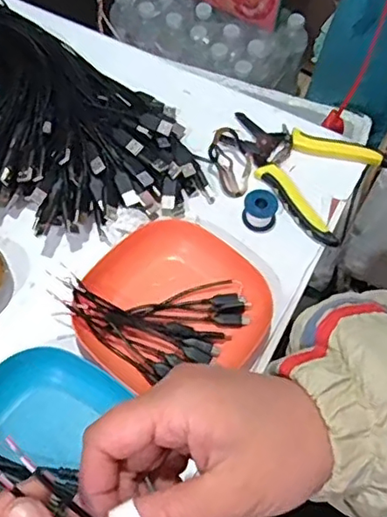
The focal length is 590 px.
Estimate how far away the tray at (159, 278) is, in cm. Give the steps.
Endpoints: (71, 316), (273, 316)
Actual span ≈ 16.2 cm
Apparent span = 273 - 71 = 202 px
Distance from the camera = focal length · actual span / apparent span = 590 · 16.2 / 202 = 47.3 cm
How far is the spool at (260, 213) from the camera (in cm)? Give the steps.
Endpoints: (260, 189), (260, 232)
Actual span ≈ 4.0 cm
Apparent span = 232 - 189 = 43 px
Distance from the camera = focal length · actual span / apparent span = 590 · 4.0 / 43 = 54.9 cm
